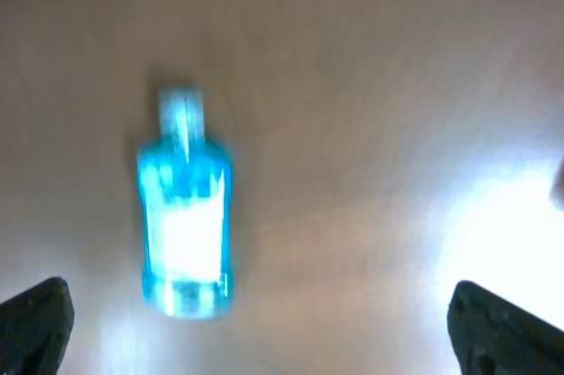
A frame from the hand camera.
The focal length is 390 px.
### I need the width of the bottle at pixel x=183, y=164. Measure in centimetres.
7.1cm

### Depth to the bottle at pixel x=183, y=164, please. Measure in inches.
12.1in

